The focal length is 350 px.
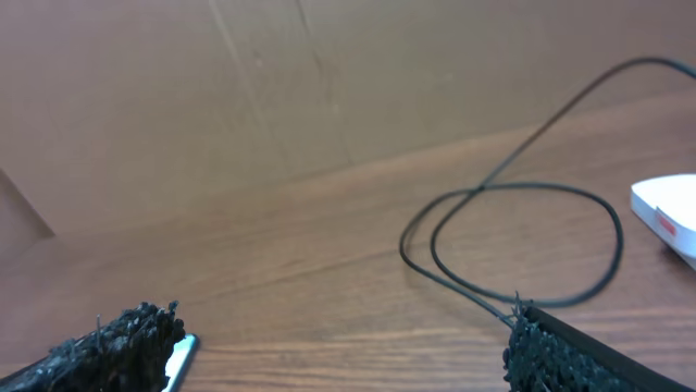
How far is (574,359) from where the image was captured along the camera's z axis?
7.0 cm

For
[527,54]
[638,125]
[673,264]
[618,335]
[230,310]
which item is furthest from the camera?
[527,54]

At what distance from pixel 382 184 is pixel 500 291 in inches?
10.74

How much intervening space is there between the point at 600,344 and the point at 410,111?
0.540 m

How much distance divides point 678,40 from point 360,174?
1.545ft

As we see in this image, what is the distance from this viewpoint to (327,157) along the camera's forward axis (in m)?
0.649

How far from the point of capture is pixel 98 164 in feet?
2.477

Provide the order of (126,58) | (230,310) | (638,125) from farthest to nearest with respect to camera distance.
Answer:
(126,58), (638,125), (230,310)

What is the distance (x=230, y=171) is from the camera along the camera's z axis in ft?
2.306

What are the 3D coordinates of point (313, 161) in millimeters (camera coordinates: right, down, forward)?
(-58, -61, 660)

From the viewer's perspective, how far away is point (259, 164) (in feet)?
2.244

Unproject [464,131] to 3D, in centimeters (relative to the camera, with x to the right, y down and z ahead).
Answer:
(19.7, -10.3, 57.8)

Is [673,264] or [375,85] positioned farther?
[375,85]

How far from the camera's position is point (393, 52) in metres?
0.543

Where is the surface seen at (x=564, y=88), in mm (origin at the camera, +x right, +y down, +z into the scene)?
(327, -157, 519)

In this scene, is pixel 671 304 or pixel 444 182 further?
pixel 444 182

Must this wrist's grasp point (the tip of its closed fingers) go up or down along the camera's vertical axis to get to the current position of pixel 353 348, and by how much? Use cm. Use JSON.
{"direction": "down", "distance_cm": 9.9}

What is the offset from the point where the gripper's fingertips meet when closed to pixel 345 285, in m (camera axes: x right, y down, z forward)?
(0.001, 0.063, 0.282)

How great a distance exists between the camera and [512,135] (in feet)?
1.771

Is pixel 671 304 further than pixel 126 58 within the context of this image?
No

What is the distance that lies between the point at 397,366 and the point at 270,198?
16.81 inches

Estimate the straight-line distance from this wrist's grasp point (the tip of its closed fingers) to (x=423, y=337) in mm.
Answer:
223

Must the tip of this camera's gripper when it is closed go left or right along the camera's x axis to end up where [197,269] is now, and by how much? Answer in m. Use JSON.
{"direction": "left", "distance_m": 0.215}

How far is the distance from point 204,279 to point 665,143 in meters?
0.590

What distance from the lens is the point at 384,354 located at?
0.289 meters

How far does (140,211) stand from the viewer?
0.799m

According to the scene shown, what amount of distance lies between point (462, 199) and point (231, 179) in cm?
46.6
